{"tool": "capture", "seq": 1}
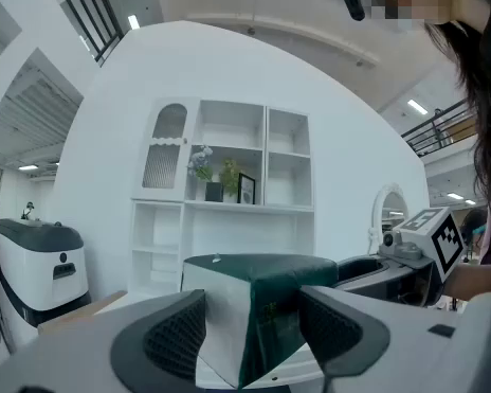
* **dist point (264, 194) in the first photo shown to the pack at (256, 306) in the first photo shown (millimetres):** 763
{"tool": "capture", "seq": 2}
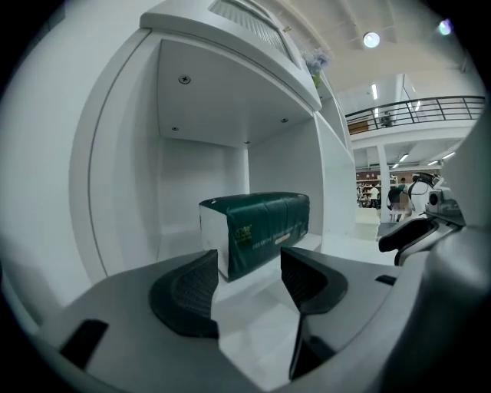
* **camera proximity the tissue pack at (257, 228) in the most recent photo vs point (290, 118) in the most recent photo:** tissue pack at (257, 228) in the most recent photo
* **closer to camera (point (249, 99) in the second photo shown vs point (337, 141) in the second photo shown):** point (249, 99) in the second photo shown
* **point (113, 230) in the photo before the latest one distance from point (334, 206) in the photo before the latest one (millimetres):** 1634
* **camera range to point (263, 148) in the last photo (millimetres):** 300
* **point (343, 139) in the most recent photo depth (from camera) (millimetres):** 418
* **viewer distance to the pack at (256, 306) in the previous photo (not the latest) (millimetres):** 68
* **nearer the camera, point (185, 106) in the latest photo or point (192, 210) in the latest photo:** point (185, 106) in the latest photo
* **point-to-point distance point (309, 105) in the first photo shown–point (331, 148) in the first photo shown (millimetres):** 449
